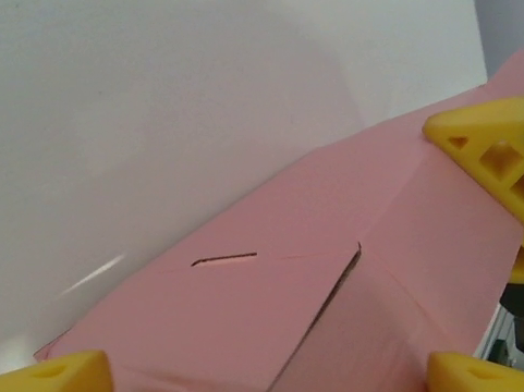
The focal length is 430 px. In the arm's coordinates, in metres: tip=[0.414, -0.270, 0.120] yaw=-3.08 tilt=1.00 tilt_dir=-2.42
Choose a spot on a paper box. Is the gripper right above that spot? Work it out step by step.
Paper box: at (334, 330)
Going straight down, the gripper lands at: (273, 371)
Gap right in the picture ≈ 0.006 m
Gap up in the picture ≈ 0.010 m
Picture right, in the arm's axes = (cos(yaw), sin(yaw)) = (cos(-3.08), sin(-3.08)) = (-0.998, -0.062)
Picture up, in the arm's axes = (-sin(yaw), cos(yaw)) = (0.062, -0.998)
Move = gap right · picture right + gap up · picture up = 0.006 · (-0.998, -0.062) + 0.010 · (0.062, -0.998) = (-0.005, -0.010) m
Target = tip + move = (0.414, -0.270) + (-0.005, -0.010) = (0.409, -0.280) m
Distance to move = √((-0.005)² + (-0.010)²) = 0.011 m
Lined up (within 0.02 m)? 0.011 < 0.02, so yes
